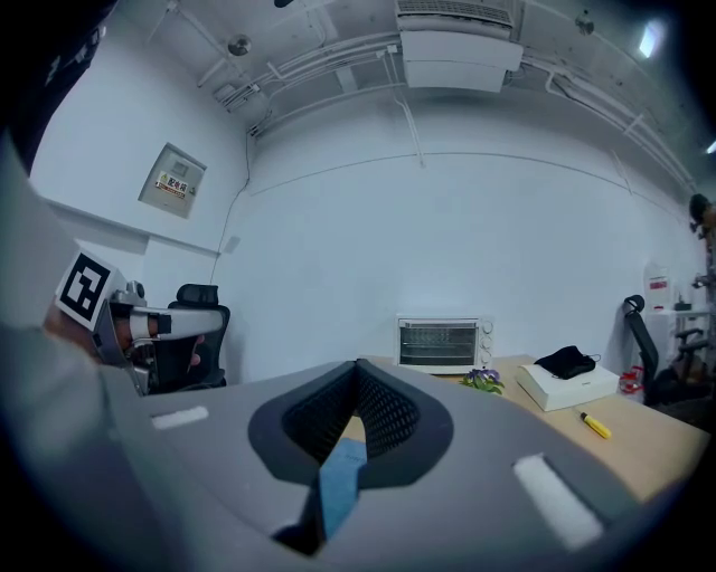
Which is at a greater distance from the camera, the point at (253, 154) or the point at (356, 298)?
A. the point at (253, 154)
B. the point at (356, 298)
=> A
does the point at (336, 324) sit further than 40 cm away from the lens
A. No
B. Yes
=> B
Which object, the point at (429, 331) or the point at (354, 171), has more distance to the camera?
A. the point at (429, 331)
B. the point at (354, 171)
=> B
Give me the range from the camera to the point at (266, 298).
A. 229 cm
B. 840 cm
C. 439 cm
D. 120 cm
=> D
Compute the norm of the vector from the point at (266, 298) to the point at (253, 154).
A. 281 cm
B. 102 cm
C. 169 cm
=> C
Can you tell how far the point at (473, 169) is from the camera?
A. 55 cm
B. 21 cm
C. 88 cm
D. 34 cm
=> C
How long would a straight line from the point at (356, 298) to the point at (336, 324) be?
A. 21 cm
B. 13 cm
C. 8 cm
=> A
